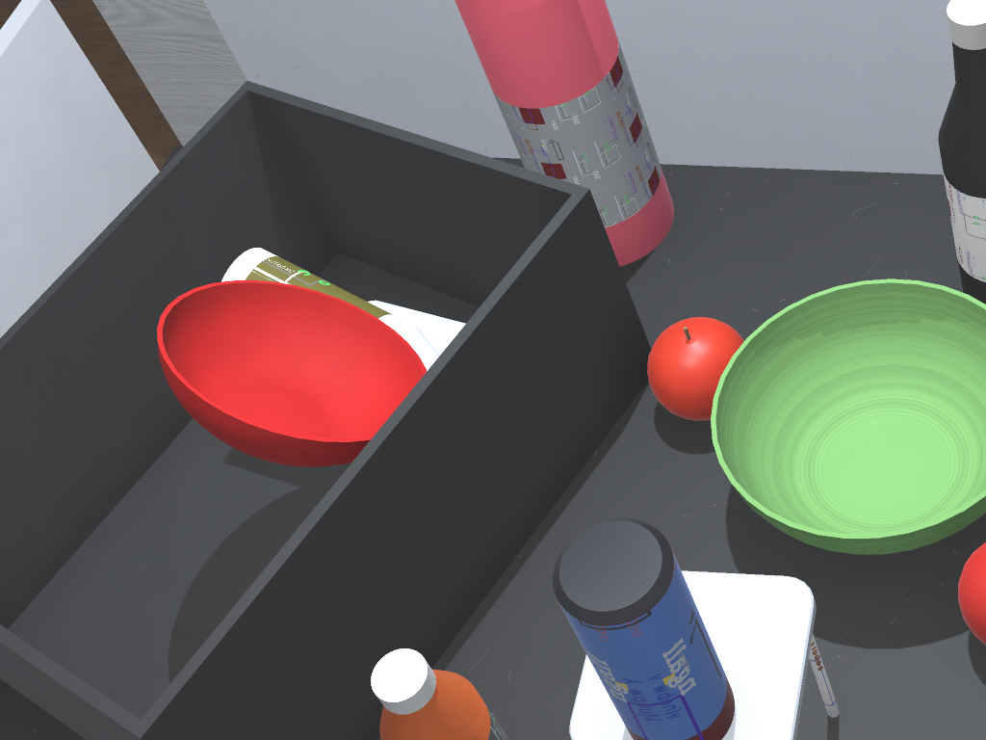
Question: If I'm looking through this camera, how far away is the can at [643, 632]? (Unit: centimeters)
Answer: 71.3 centimetres

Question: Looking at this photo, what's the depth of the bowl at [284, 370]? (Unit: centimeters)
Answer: 105.1 centimetres

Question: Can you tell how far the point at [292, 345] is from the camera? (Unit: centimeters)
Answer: 105.8 centimetres

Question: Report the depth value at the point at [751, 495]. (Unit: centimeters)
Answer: 98.3 centimetres

